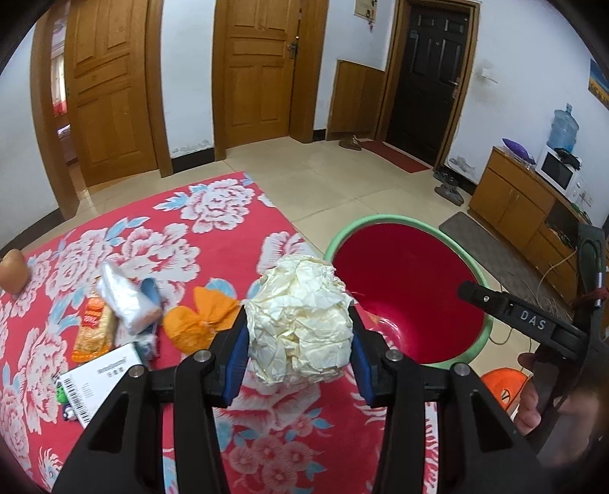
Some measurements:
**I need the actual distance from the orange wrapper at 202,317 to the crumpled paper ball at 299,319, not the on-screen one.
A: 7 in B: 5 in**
B

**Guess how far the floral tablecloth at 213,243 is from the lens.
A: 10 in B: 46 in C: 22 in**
A

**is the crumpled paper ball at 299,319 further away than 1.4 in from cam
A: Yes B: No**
A

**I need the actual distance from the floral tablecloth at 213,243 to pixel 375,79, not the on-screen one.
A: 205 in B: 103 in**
B

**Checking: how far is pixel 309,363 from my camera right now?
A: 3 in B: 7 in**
A

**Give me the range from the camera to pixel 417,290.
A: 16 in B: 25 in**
A

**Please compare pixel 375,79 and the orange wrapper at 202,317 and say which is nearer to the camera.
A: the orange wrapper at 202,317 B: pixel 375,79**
A

